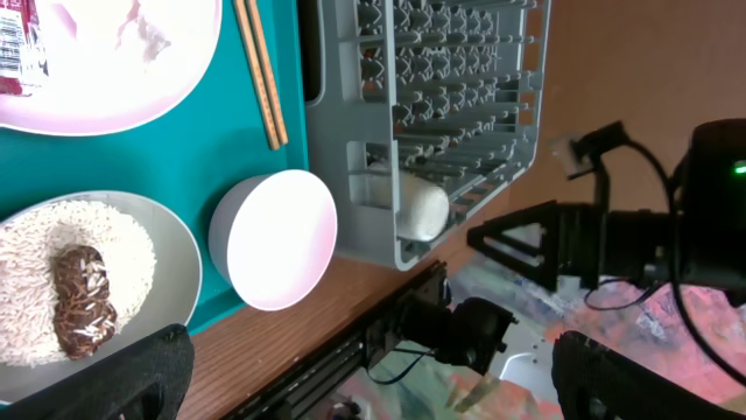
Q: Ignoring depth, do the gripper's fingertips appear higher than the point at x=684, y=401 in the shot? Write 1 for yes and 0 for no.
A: 1
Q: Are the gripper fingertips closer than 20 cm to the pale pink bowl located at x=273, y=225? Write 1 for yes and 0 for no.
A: 0
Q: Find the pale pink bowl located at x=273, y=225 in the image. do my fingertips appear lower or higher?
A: lower
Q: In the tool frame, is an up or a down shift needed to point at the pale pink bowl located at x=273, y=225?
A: down
